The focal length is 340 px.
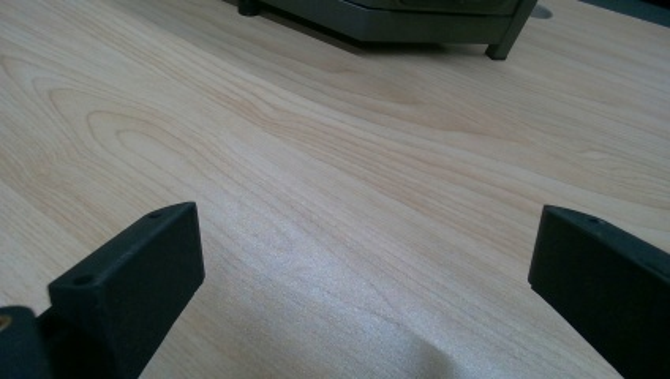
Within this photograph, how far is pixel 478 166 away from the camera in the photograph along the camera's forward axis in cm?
16.7

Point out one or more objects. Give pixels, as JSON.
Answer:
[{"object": "tray", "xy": [411, 21]}]

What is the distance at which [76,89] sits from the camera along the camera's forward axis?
0.19m

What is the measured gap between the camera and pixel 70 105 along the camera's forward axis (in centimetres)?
17.7
